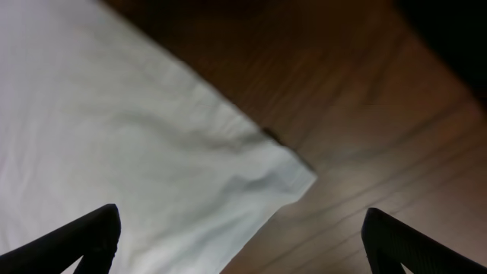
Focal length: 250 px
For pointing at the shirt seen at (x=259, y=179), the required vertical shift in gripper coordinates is down.
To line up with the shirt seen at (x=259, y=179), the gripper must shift right.
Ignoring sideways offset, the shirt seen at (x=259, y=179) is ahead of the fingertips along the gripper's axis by 10.2 centimeters.
